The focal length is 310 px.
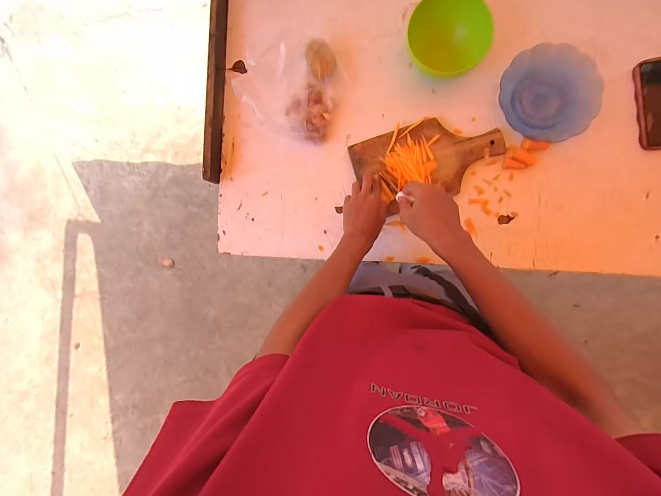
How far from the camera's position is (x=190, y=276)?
1423mm

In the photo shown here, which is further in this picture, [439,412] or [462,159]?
[462,159]

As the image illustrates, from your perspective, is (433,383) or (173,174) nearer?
(433,383)

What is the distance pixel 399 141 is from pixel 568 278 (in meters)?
1.108

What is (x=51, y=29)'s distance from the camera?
1489 millimetres

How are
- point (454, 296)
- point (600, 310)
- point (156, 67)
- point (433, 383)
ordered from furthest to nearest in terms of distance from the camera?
point (156, 67) → point (600, 310) → point (454, 296) → point (433, 383)

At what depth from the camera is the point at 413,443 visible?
0.209m

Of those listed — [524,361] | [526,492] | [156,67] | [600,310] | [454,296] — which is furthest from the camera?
[156,67]

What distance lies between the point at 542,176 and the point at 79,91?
6.363ft

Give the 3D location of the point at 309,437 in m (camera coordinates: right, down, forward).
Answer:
(-0.014, 0.129, 0.211)

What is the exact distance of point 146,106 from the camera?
4.688 feet

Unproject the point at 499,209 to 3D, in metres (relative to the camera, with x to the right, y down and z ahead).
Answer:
(0.340, -0.077, 0.624)

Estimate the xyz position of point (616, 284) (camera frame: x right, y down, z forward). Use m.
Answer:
(1.143, 0.146, 1.238)

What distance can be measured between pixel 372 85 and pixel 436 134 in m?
0.171

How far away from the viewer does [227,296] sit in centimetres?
142.1

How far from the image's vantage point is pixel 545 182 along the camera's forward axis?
61.4 cm

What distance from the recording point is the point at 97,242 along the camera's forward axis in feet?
4.802

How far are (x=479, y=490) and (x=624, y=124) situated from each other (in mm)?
744

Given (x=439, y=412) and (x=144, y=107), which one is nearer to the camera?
(x=439, y=412)

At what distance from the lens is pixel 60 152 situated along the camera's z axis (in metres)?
1.477

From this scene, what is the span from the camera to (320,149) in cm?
64.4

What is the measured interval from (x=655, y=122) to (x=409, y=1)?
53.0 cm

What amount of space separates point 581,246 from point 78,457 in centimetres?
207.8
